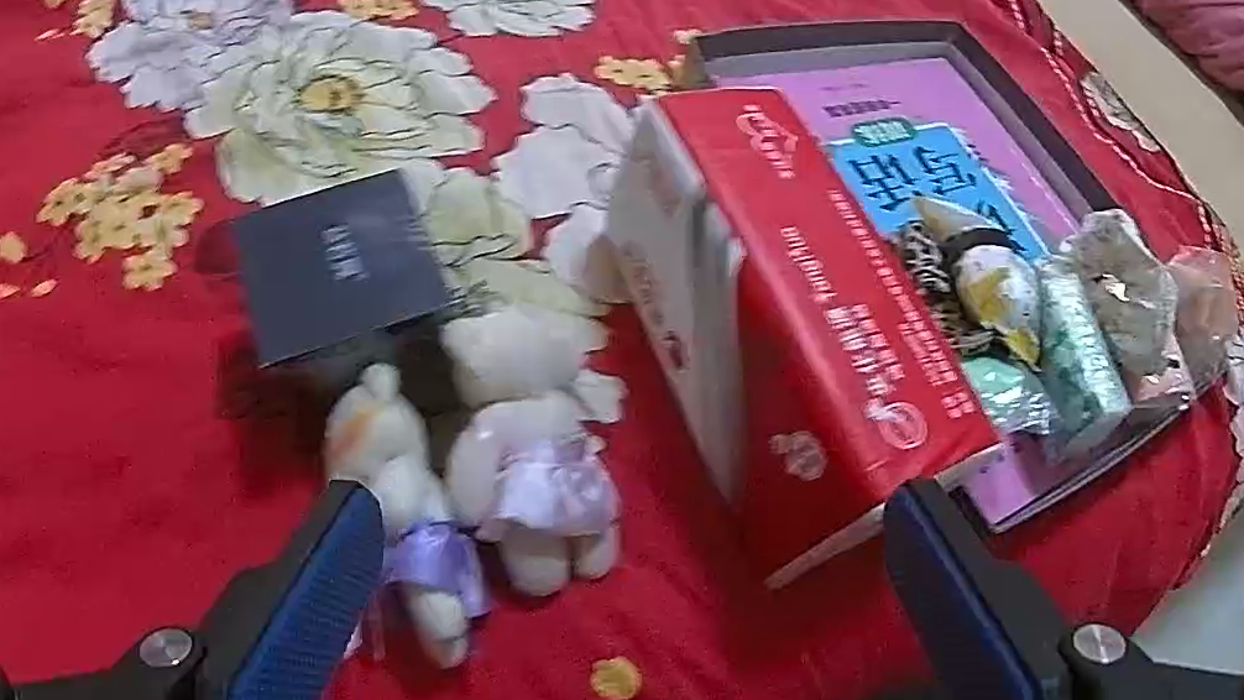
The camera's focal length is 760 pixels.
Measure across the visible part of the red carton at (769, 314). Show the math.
Physical span ≈ 10.0 cm
Edge pixels: (665, 371), (888, 251)
Span in the image = √((888 - 665)² + (371 - 251)²) = 253 px
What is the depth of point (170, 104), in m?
0.374
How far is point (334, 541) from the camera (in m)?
0.097
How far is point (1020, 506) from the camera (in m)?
0.304
